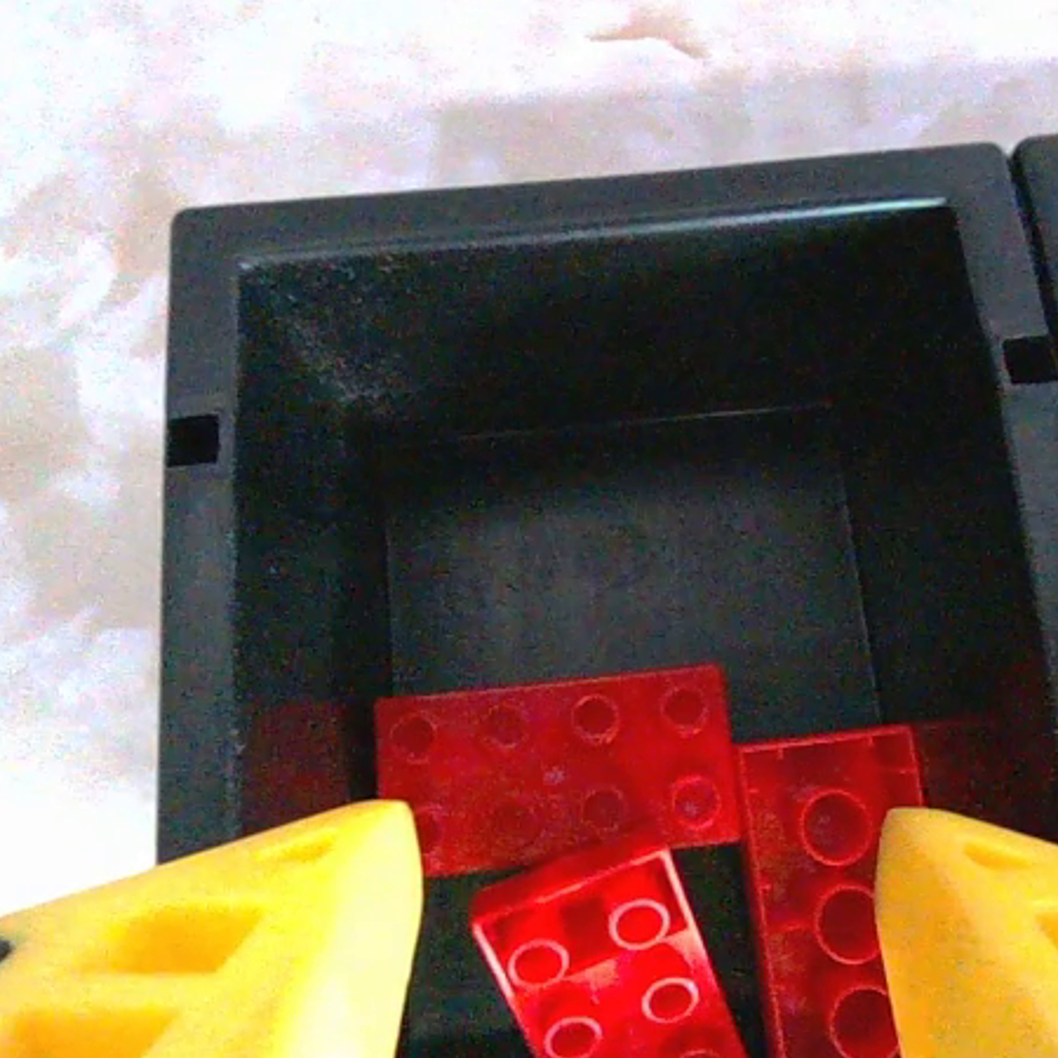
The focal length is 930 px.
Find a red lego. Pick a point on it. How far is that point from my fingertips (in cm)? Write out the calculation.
Where the fingertips would meet: pixel (648, 853), depth ≈ 9.4 cm
Red lego: pixel (527, 772), depth ≈ 15.7 cm
Forward = object depth − fingertip depth = 15.7 − 9.4 = 6.3 cm
Right of the fingertips ≈ -2.0 cm
Down from the fingertips ≈ 0.9 cm
Straight-line distance = √(forward² + right² + down²) = √(6.3² + (-2.0)² + 0.9²) = 6.7 cm
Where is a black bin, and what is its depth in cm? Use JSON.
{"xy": [737, 419], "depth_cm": 20.2}
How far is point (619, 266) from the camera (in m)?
0.139
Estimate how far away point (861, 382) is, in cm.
18.0
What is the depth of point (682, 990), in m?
0.138
